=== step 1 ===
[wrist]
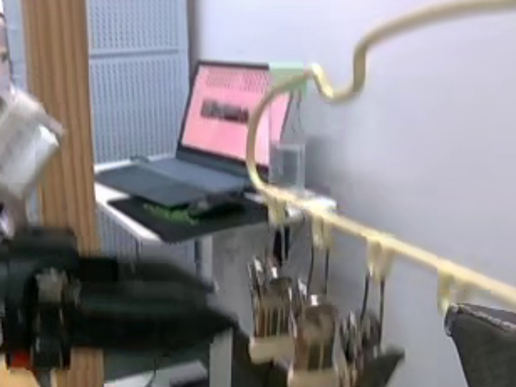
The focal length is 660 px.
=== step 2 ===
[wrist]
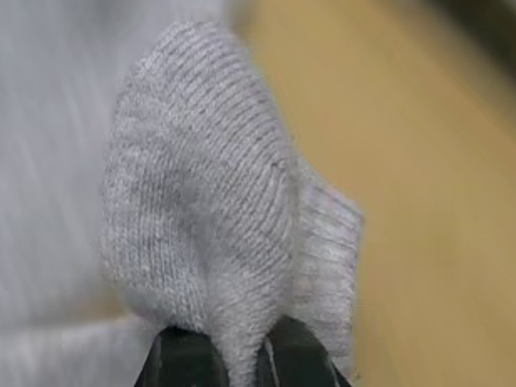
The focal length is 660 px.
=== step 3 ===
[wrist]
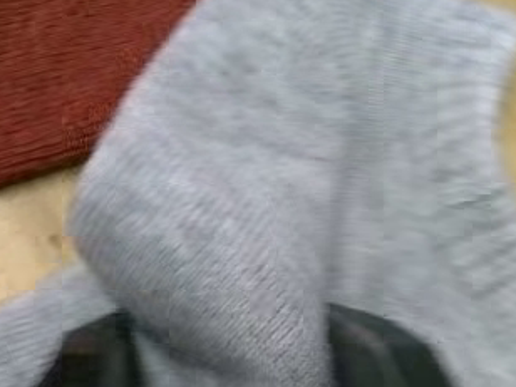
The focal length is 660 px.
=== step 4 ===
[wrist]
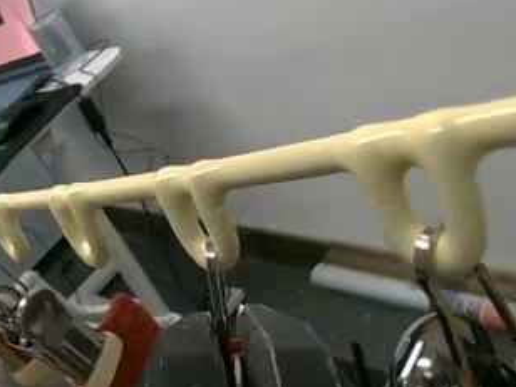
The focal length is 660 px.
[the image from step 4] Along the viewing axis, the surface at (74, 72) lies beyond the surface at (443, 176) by 43 inches.
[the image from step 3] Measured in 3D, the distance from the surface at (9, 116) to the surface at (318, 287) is 3 inches.
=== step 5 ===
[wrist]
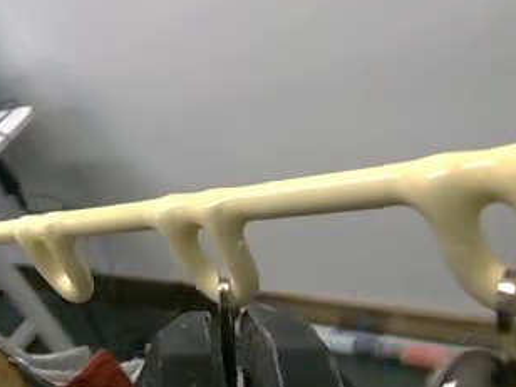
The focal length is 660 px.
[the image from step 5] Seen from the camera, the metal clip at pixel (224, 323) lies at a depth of 4 inches.
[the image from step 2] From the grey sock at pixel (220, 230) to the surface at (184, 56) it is 1 inch.
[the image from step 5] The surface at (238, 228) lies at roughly 4 inches from the camera.
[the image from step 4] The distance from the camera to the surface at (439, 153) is 3 inches.
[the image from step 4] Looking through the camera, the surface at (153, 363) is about 3 inches away.
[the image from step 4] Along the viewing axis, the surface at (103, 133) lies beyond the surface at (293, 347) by 40 inches.
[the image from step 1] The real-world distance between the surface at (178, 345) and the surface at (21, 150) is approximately 4 inches.
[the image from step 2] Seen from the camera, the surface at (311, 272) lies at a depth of 4 inches.
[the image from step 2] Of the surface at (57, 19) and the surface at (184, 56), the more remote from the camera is the surface at (57, 19).
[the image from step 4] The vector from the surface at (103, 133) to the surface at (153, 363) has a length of 42 inches.
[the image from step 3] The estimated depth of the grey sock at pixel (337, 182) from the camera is 4 inches.
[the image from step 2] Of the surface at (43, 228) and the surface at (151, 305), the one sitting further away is the surface at (43, 228).
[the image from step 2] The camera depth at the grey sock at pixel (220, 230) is 3 inches.
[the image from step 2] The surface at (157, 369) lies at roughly 3 inches from the camera.
